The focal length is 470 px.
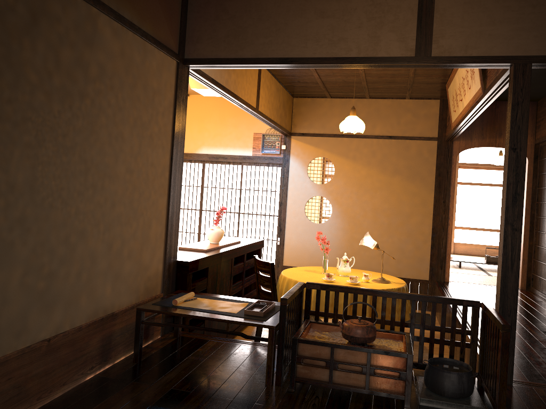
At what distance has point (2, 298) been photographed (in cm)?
201

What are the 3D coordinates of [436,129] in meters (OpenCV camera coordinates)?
(2.35, -0.89, 6.77)

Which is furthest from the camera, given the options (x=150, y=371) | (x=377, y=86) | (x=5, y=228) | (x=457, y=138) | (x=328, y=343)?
(x=457, y=138)

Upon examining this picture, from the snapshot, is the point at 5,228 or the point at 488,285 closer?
the point at 5,228

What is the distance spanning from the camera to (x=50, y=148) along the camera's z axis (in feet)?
7.32

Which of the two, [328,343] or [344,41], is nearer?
[328,343]

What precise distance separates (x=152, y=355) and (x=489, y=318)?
2077 millimetres

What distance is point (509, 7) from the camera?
2.99 metres

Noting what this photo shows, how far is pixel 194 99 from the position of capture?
769 centimetres

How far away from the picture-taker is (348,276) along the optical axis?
5.10 m

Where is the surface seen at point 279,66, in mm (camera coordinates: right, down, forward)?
(44, -892, 3395)

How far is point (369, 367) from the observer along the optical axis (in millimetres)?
2495

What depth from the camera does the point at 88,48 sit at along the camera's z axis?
8.06ft

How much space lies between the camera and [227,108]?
24.8 feet

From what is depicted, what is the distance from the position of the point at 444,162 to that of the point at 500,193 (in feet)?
29.2

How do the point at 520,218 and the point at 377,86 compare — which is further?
the point at 377,86

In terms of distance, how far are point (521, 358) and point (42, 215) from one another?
3.35 meters

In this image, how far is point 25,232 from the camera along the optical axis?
211cm

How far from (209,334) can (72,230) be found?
2080 mm

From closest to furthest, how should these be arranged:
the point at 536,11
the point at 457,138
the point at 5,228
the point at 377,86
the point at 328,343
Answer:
1. the point at 5,228
2. the point at 328,343
3. the point at 536,11
4. the point at 377,86
5. the point at 457,138

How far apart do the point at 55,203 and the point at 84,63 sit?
0.74 m

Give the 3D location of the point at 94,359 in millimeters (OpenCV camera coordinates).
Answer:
(-1003, 948, 2650)

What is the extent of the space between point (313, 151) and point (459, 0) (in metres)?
4.23
